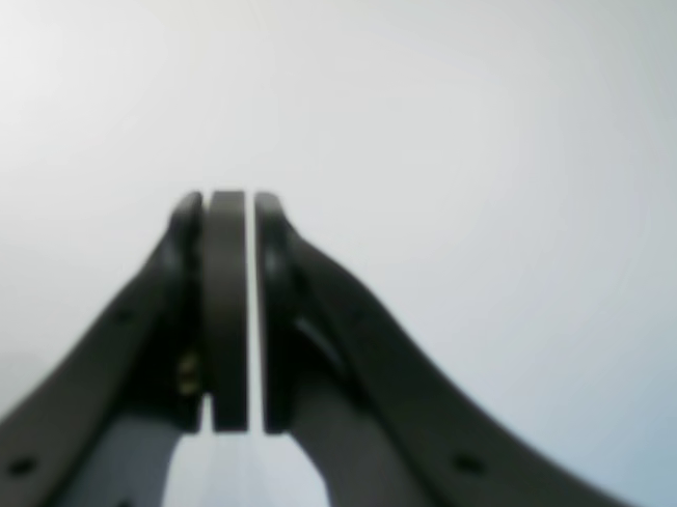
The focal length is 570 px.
Prompt: How far does the camera sit from the point at (447, 308) (inches)? Just the number.
Response: 10

Prompt: If I'm looking through this camera, how far away is the point at (625, 399) (inches)? Just the number.
Response: 11

Prompt: How far into the scene is the point at (630, 410), counting from the camera (inches)? Just the number.
Response: 11

